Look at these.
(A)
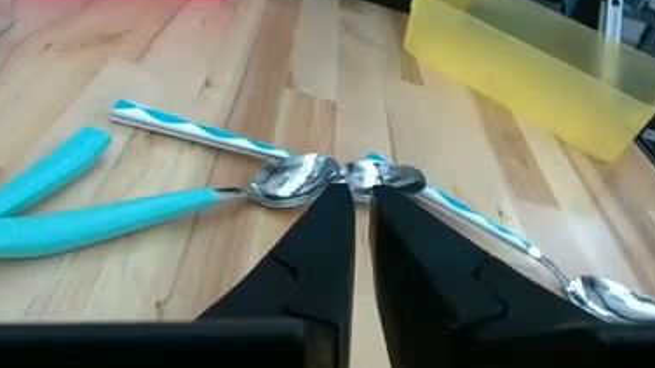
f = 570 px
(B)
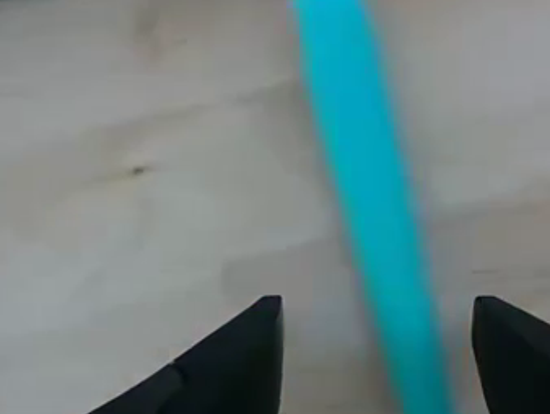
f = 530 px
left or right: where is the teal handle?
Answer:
right
